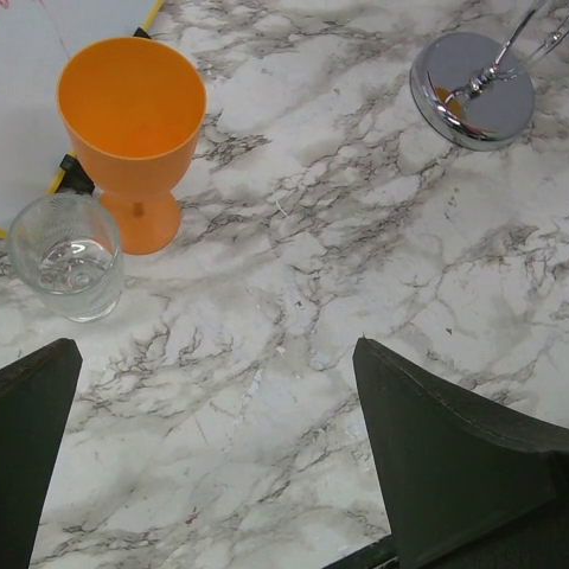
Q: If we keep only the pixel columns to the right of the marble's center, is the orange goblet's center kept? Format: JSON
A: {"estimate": "no"}
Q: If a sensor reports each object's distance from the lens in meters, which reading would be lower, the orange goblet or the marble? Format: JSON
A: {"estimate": "the orange goblet"}
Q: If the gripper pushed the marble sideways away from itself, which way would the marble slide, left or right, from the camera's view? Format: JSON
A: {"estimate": "right"}
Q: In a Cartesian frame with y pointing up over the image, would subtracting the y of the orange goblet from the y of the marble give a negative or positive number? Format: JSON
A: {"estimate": "negative"}
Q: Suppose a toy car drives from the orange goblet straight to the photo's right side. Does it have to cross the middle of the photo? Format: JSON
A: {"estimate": "yes"}
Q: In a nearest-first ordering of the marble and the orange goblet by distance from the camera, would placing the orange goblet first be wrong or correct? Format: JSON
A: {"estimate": "correct"}
